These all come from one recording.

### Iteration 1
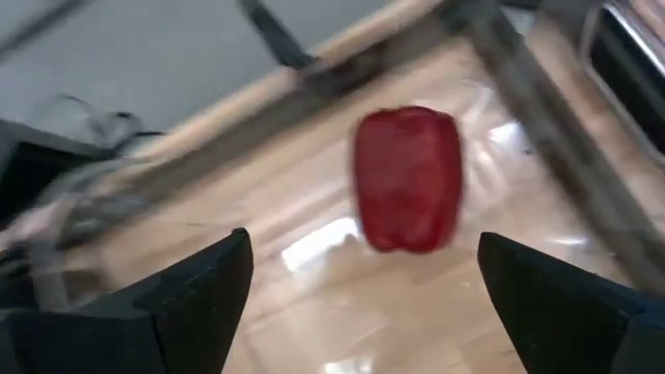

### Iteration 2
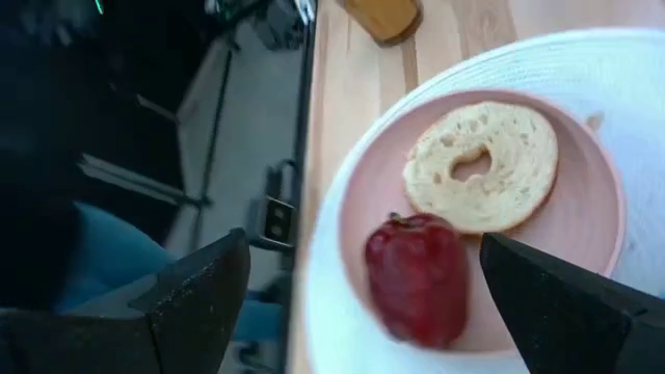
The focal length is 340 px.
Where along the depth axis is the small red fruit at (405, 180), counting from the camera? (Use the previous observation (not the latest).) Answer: 184 mm
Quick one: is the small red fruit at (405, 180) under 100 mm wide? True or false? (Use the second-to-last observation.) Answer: true
